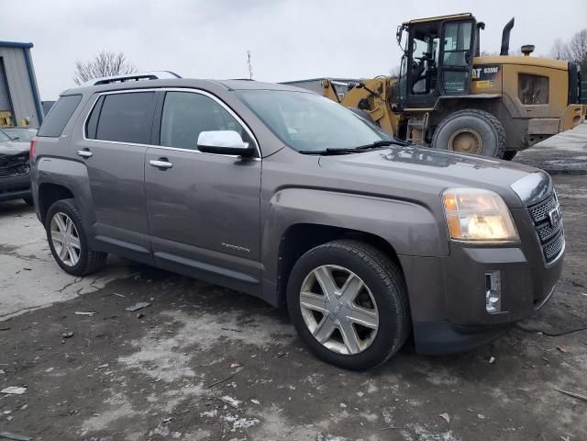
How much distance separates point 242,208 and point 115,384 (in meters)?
1.36

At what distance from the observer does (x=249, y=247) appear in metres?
3.26

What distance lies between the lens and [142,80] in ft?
13.9

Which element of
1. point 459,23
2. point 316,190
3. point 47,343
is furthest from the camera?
point 459,23

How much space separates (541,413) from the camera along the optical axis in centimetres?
248

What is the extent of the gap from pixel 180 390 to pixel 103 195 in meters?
2.11

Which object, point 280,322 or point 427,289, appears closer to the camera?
point 427,289

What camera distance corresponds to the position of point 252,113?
333 centimetres

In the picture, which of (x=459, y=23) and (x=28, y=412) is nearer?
(x=28, y=412)

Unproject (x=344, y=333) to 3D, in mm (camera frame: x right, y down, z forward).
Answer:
(315, 695, 2898)

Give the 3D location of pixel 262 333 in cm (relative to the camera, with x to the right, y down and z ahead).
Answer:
(-23, 83, 347)

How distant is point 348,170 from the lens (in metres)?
2.84

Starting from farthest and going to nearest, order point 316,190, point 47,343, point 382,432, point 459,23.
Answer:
point 459,23 → point 47,343 → point 316,190 → point 382,432

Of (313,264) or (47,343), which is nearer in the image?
(313,264)

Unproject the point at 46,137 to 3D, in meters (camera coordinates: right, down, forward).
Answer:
(-2.52, -0.84, 4.77)

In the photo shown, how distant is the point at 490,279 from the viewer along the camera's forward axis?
2.46 meters

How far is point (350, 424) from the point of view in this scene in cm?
245

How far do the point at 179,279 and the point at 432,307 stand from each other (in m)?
2.77

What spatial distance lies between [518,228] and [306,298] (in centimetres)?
131

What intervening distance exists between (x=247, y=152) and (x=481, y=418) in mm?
2102

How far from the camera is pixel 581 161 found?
12570 mm

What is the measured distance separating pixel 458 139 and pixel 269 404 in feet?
27.4

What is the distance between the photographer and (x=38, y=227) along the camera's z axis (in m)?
7.23
